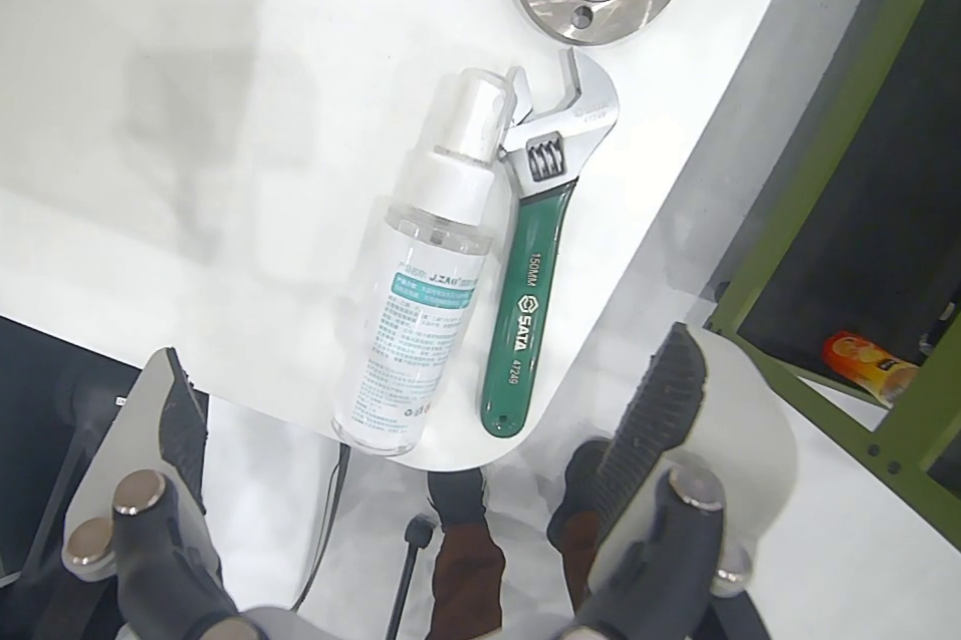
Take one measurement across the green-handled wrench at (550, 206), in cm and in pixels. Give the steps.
True span ≈ 14.2 cm
Opposite edges: (528, 412), (568, 50)
Apparent span = sqrt((568 - 528)^2 + (412 - 50)^2) = 364 px
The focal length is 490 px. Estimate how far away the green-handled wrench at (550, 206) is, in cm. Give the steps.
Depth = focal length * true span / apparent span = 490 * 14.2 / 364 = 19.1 cm
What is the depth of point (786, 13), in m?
0.627
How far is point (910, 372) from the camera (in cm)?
58.3
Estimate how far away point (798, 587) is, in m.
1.046
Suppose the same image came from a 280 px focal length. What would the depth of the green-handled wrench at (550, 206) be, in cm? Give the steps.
Depth = focal length * true span / apparent span = 280 * 14.2 / 364 = 10.9 cm
